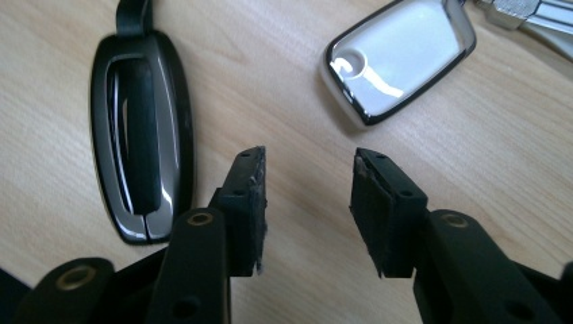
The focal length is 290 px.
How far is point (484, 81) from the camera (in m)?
0.14
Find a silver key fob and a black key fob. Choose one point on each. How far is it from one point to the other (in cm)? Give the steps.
Silver key fob: pixel (400, 49), depth ~ 12.4 cm
Black key fob: pixel (142, 119), depth ~ 11.9 cm
Difference across the image ~ 11.1 cm
Depth difference = 12.4 - 11.9 = 0.5 cm
Straight-line distance = sqrt(difference across the image**2 + depth difference**2) = sqrt(11.1**2 + 0.5**2) = 11.1 cm
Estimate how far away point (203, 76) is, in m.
0.13
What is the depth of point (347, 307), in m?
0.13
